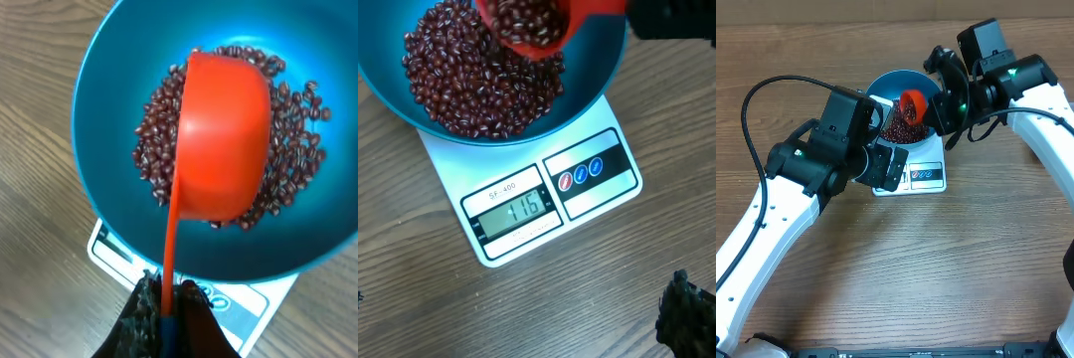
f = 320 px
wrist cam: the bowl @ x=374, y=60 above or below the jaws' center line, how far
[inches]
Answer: 2.0 inches up.
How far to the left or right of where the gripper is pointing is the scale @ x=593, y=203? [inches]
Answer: 2.6 inches right.
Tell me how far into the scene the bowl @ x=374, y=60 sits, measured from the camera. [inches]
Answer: 7.8 inches.
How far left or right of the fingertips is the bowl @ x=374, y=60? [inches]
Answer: 3.4 inches left.
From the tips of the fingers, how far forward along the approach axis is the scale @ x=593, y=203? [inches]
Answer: 6.4 inches.
